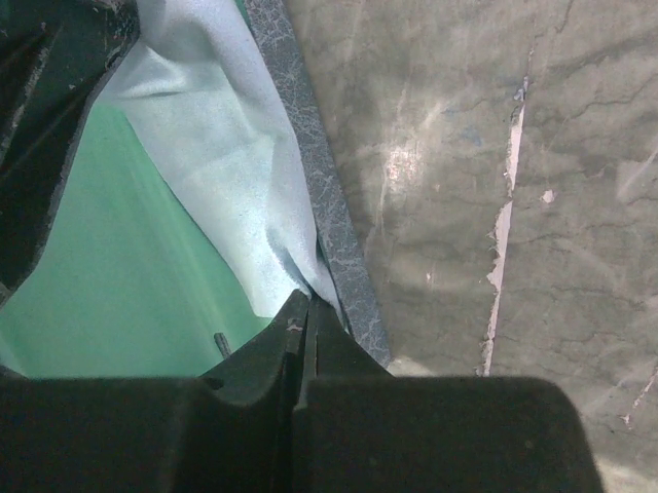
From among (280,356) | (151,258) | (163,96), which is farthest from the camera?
(151,258)

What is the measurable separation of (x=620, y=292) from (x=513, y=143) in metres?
0.040

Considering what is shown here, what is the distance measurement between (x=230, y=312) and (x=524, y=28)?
12.8 centimetres

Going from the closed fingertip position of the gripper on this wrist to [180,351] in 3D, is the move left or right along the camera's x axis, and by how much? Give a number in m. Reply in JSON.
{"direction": "left", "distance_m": 0.049}

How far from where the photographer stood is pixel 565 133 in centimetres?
9.3

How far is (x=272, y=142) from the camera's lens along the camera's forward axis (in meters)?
0.129

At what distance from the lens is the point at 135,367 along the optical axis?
0.162 metres

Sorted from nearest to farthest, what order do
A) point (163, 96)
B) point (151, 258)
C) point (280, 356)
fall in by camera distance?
point (280, 356), point (163, 96), point (151, 258)

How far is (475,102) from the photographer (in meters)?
0.101

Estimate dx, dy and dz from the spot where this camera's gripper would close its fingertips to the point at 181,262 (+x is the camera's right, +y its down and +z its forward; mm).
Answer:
(-46, -12, 11)

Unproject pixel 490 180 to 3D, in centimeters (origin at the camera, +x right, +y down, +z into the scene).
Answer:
(3.8, -1.6, 10.5)

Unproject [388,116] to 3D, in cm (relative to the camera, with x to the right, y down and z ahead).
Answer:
(1.5, -3.4, 11.5)

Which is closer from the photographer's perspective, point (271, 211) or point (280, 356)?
point (280, 356)

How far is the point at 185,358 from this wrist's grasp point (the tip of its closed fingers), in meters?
0.057

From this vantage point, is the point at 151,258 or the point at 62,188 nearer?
the point at 62,188

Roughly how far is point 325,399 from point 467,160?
8.8 centimetres

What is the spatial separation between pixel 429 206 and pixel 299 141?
1.57 inches

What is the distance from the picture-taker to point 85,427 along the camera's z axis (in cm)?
3.1

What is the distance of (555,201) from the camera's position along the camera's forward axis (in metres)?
0.099

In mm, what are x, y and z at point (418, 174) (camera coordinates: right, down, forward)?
(23, -19, 116)

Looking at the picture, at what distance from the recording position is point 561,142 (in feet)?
0.307

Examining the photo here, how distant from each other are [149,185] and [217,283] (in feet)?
0.136

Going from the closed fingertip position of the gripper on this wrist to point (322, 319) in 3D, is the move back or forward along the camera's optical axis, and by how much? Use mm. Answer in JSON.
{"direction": "back", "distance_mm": 35}

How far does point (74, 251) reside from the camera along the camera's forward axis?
0.488 ft

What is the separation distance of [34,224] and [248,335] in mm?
92

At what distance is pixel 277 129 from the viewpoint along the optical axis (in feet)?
0.412

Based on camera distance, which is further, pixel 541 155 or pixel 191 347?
pixel 191 347
